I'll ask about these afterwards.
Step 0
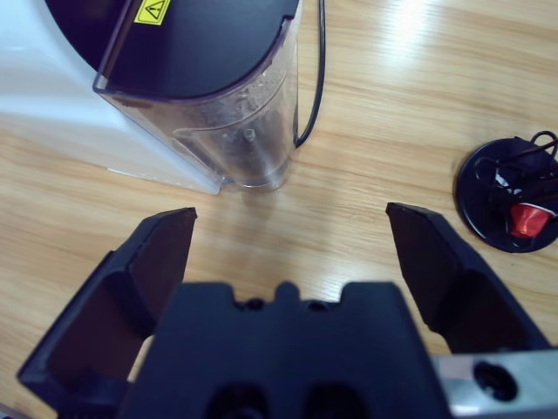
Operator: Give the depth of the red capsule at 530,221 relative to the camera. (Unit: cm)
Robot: 20.9 cm.
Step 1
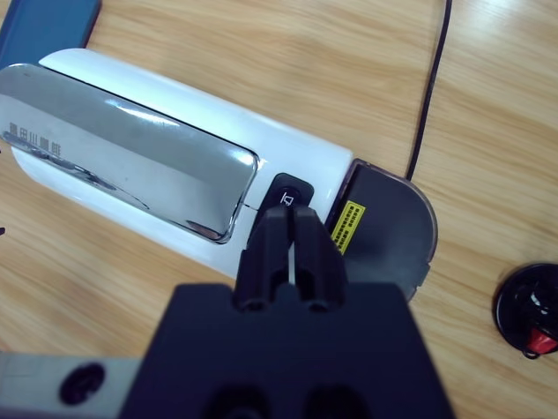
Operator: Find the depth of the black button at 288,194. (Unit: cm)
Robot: 12.4 cm.
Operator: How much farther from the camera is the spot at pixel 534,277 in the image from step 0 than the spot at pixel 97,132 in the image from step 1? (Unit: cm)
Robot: 10.0 cm.
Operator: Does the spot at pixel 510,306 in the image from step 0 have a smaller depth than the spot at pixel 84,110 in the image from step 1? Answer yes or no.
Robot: Yes.
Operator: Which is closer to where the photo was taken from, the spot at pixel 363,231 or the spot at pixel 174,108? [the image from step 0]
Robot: The spot at pixel 174,108.
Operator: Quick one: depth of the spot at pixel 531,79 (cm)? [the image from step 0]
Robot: 26.5 cm.
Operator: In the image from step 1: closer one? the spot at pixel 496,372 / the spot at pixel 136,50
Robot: The spot at pixel 496,372.
